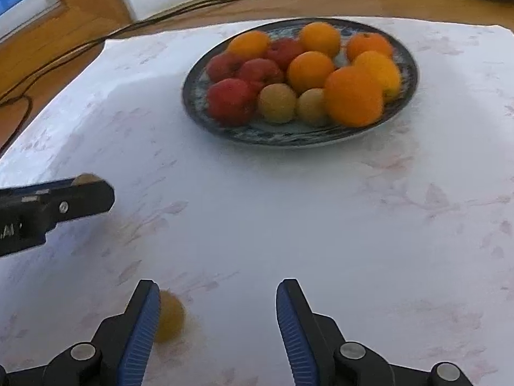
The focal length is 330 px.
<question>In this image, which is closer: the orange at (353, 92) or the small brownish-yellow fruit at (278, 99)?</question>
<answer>The orange</answer>
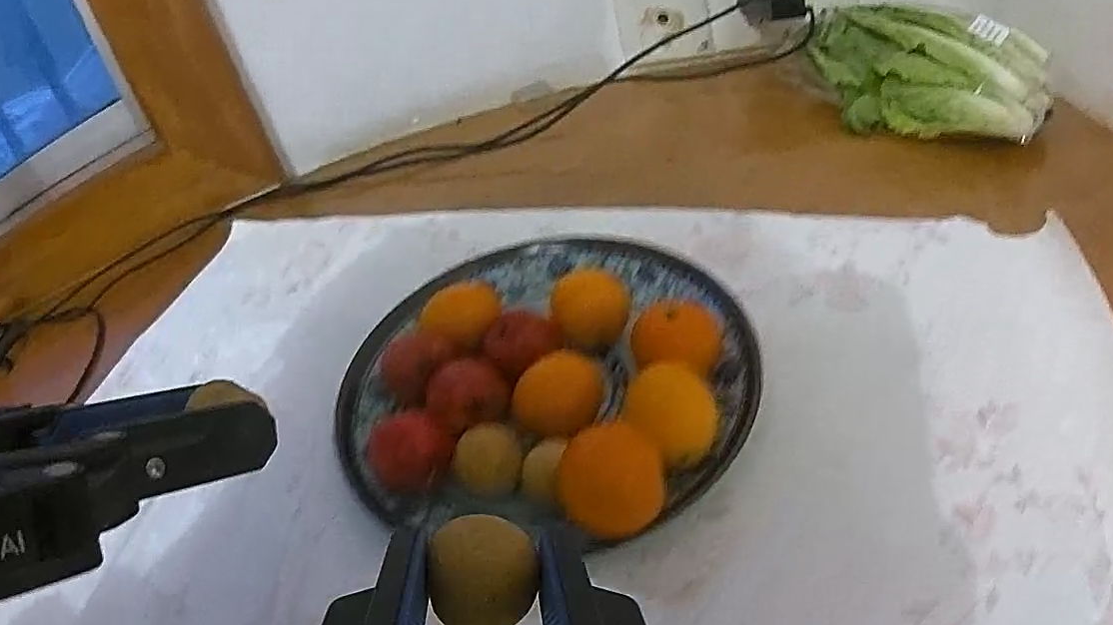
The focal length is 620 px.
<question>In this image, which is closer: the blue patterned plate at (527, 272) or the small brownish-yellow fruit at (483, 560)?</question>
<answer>The small brownish-yellow fruit</answer>
